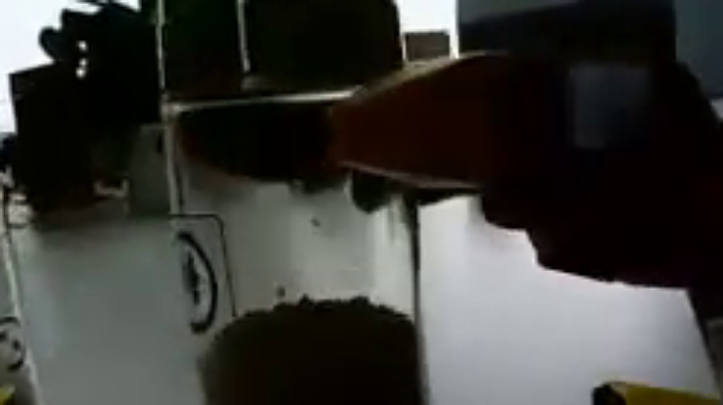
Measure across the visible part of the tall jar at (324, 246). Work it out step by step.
Real size: about 4.7 cm
Edges: (180, 258), (414, 239)
Apparent size = sqrt((414 - 180)^2 + (258 - 239)^2) = 235 px
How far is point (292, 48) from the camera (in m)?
0.112
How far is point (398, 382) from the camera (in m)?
0.118
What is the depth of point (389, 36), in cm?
12.4
